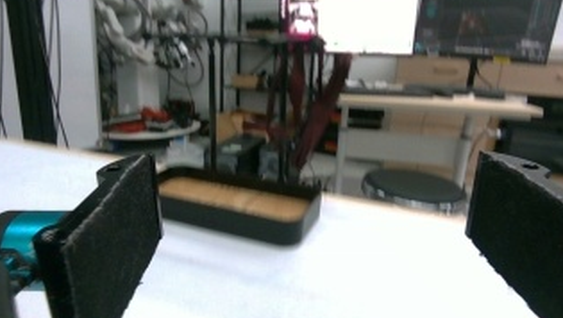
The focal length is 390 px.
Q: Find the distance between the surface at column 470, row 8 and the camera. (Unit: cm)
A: The camera is 175 cm from the surface at column 470, row 8.
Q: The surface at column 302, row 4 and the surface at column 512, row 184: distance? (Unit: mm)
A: approx 1817 mm
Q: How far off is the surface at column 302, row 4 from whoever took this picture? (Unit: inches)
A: It's 69 in away.
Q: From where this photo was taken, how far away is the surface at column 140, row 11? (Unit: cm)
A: Somewhere near 287 cm.
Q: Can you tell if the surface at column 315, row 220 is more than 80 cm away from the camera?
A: no
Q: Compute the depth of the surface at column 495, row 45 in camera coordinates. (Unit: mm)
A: It's roughly 1742 mm from the lens.
